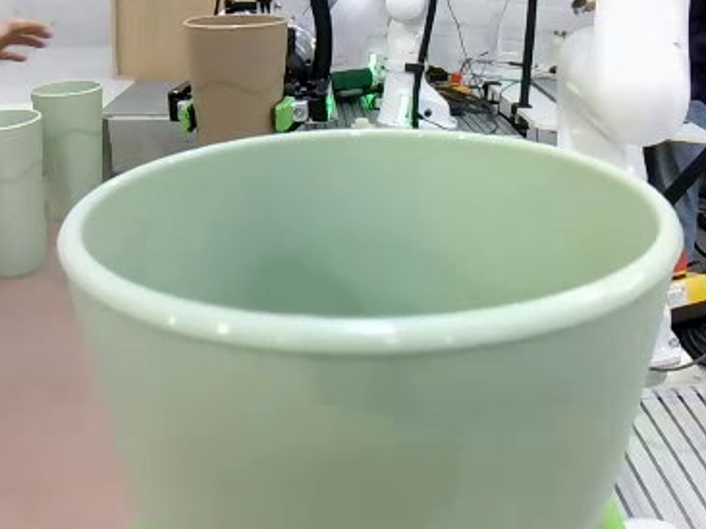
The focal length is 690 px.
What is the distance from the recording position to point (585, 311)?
2.58 inches

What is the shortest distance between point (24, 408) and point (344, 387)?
1.634 ft

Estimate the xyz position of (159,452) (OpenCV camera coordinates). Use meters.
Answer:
(-0.022, 0.022, 0.076)

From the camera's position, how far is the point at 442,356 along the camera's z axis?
6.2 cm

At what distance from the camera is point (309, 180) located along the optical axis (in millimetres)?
131

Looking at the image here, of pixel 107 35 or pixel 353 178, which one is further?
pixel 107 35

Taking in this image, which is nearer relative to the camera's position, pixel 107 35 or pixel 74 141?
pixel 74 141

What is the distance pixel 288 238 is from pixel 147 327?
6.8cm

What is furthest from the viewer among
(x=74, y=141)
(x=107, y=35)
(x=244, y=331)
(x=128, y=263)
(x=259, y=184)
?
(x=107, y=35)

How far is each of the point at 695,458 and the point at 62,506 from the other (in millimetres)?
628

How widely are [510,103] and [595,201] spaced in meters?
2.15

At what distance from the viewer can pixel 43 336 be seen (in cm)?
57.6

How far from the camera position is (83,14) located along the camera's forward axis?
3204mm

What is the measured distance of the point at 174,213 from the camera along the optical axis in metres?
0.12

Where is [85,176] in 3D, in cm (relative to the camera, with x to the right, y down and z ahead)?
(-32.1, -10.8, 79.5)

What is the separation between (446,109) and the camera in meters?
1.97

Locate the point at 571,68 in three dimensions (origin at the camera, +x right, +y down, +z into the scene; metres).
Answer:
(0.229, -0.205, 0.687)

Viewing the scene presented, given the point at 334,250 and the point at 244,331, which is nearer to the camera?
the point at 244,331

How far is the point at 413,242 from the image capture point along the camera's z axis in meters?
0.14

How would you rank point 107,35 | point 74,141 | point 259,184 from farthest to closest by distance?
point 107,35
point 74,141
point 259,184

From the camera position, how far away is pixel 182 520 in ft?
0.26

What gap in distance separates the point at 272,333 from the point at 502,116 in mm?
2166

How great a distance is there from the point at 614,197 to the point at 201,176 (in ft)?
0.23
